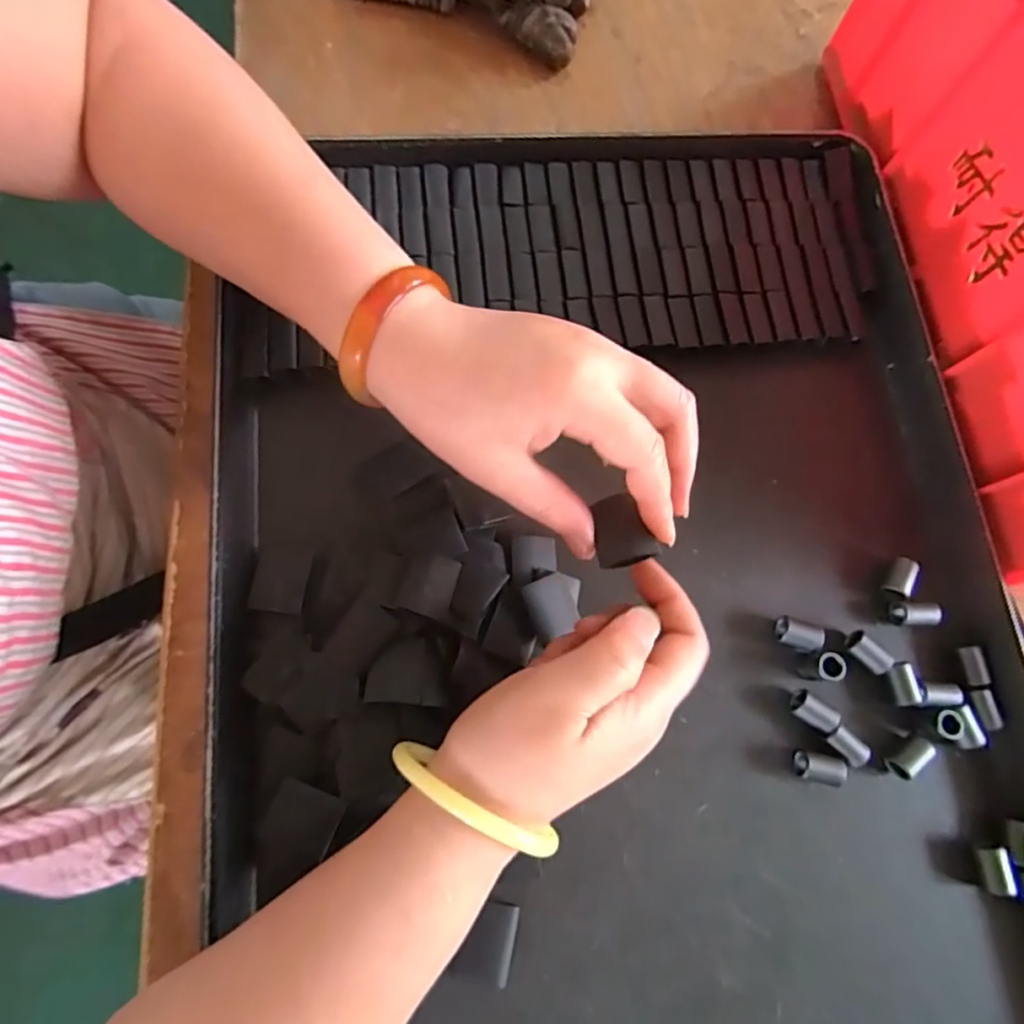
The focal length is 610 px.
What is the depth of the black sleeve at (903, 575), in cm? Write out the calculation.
Opposite edges: (910, 558), (894, 596)
Real span ≈ 2.2 cm
Apparent span = √((910 − 894)² + (596 − 558)²) = 41 px
Depth = focal length × real span / apparent span = 610 × 2.2 / 41 = 32.7 cm
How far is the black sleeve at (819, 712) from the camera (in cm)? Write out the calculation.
Opposite edges: (792, 697), (838, 729)
Real span ≈ 2.8 cm
Apparent span = √((838 − 792)² + (729 − 697)²) = 56 px
Depth = focal length × real span / apparent span = 610 × 2.8 / 56 = 30.5 cm
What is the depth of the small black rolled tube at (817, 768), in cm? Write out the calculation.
Opposite edges: (792, 762), (848, 774)
Real span ≈ 2.8 cm
Apparent span = √((848 − 792)² + (774 − 762)²) = 57 px
Depth = focal length × real span / apparent span = 610 × 2.8 / 57 = 30.0 cm
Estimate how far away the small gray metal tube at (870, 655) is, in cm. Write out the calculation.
Opposite edges: (848, 635), (889, 672)
Real span ≈ 2.8 cm
Apparent span = √((889 − 848)² + (672 − 635)²) = 55 px
Depth = focal length × real span / apparent span = 610 × 2.8 / 55 = 31.1 cm
